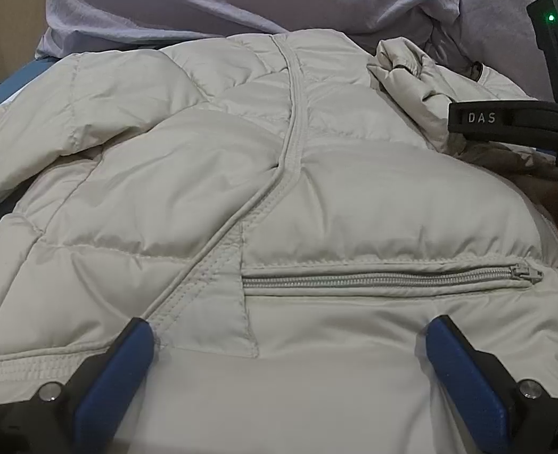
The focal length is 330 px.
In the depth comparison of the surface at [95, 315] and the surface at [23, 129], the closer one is the surface at [95, 315].
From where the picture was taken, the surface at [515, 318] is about 4.1 in away.
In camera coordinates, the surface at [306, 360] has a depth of 4.1 in.
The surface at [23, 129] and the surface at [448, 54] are 19.0 in apart.
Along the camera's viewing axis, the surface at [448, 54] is 14.3 in out.
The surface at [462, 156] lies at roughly 7.4 in from the camera.
